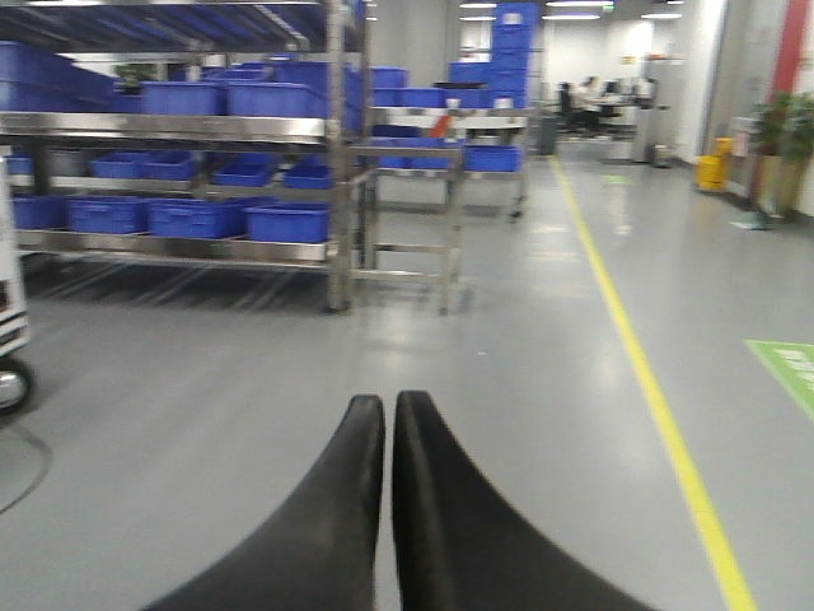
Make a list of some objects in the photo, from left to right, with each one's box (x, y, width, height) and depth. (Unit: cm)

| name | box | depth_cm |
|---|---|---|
| blue plastic bin | [69, 196, 81, 38] | 308.6 |
| blue plastic bin | [142, 81, 83, 35] | 282.1 |
| blue plastic bin | [149, 199, 96, 40] | 298.6 |
| blue plastic bin | [229, 81, 95, 37] | 277.3 |
| blue plastic bin | [245, 202, 84, 41] | 289.0 |

